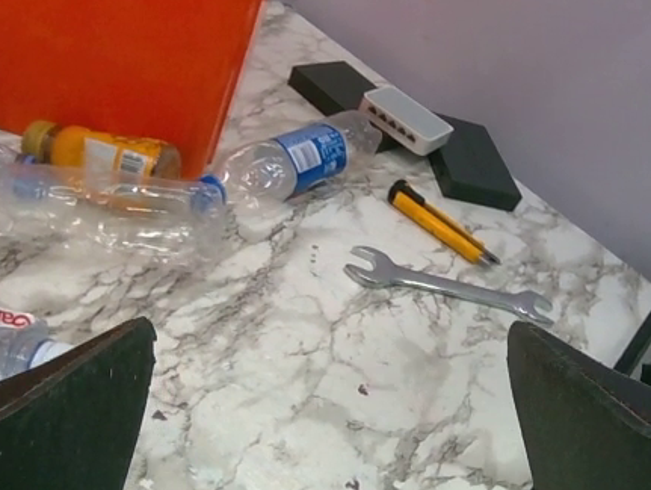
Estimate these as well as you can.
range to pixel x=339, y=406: 17 inches
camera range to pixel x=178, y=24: 18 inches
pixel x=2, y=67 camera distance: 19 inches
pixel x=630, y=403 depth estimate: 3 inches
